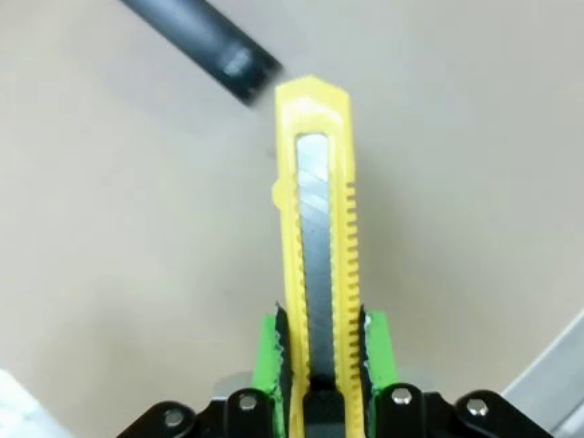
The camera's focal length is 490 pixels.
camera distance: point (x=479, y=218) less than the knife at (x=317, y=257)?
No.
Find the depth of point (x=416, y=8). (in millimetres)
271 millimetres.
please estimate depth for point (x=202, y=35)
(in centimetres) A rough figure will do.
24 centimetres.
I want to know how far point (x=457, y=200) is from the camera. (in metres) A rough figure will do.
0.29 metres.
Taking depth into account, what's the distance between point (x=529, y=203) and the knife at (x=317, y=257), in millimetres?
212 millimetres.
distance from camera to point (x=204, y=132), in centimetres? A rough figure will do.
29 centimetres.
